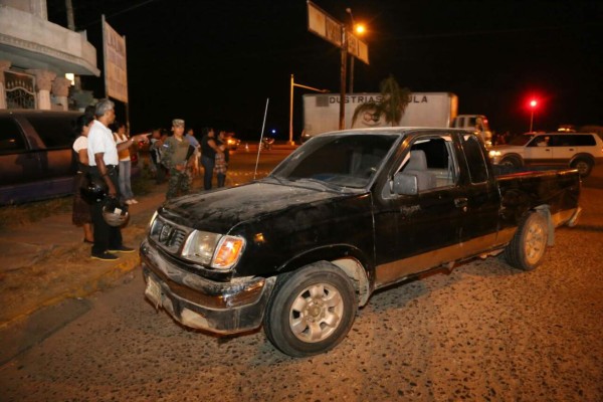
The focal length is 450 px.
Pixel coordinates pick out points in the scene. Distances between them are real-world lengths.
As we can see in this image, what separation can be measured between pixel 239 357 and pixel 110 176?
299cm

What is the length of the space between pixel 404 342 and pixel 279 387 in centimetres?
121

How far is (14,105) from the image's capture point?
13602mm

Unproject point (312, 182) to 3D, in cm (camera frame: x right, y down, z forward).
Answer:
(10, -18, 432)

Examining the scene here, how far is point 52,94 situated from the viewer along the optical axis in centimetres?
1636

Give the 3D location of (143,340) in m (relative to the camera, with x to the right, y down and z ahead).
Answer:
(-1.34, 1.18, 3.79)

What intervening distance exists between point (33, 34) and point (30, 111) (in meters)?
5.51

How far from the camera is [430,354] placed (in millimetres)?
3533

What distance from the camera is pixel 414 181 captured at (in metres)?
3.70

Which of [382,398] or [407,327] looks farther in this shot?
[407,327]

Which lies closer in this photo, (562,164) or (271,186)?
(271,186)

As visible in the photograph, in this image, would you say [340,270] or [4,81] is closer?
[340,270]

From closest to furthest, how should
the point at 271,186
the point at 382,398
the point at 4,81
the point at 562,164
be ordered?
the point at 382,398, the point at 271,186, the point at 4,81, the point at 562,164

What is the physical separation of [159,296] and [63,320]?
4.34 feet

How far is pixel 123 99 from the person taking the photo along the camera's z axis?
16.1m

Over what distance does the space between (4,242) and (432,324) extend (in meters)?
5.60

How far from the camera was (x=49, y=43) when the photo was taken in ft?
42.7

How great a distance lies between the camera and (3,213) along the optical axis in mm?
7125

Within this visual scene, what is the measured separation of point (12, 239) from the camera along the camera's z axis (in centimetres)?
621

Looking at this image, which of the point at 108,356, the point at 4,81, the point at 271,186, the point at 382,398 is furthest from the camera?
the point at 4,81

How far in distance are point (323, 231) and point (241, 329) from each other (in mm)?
927

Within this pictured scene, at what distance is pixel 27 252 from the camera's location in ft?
18.6

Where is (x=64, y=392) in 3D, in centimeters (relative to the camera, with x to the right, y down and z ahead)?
(-161, 130, 304)
